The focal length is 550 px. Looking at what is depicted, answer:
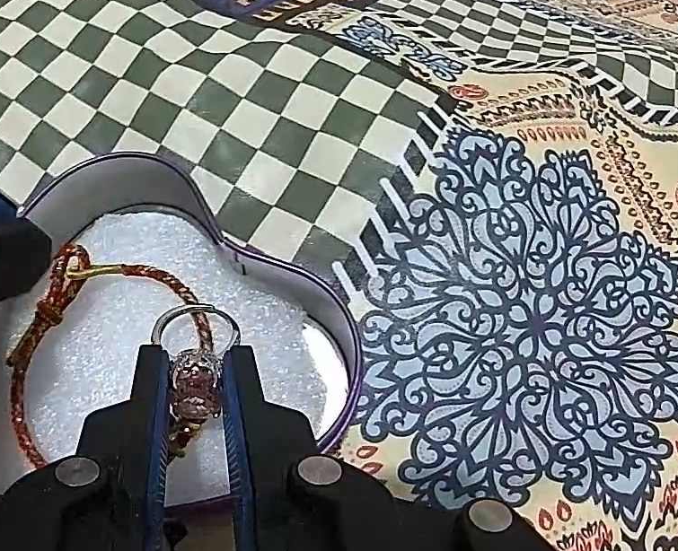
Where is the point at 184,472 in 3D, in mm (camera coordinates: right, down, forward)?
(-33, 45, 116)

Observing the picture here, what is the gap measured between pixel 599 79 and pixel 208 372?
204 millimetres

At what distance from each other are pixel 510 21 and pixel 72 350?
278 millimetres

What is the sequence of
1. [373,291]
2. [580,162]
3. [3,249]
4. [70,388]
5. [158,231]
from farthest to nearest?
[580,162]
[373,291]
[158,231]
[70,388]
[3,249]

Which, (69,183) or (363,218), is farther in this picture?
(363,218)

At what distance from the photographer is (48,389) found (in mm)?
124

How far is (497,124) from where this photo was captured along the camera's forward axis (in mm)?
187

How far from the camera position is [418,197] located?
17.3 centimetres

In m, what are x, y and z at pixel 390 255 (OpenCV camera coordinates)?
(0.016, -0.006, 0.170)

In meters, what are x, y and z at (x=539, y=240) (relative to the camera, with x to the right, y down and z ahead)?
(0.067, -0.010, 0.175)

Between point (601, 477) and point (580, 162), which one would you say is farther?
point (580, 162)

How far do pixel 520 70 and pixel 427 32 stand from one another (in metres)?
0.049

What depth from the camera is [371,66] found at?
0.636ft

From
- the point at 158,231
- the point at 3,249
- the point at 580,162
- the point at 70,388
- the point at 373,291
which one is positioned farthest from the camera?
the point at 580,162

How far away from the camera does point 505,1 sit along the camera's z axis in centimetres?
30.1

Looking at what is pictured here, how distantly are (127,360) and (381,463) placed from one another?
0.241 ft

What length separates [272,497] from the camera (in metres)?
0.075

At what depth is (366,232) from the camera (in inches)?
6.68

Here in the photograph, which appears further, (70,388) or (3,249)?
(70,388)

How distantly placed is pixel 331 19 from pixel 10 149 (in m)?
0.141

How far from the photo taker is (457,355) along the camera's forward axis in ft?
0.535

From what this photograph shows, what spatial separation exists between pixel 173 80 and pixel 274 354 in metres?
0.105

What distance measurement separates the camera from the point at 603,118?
0.682 ft
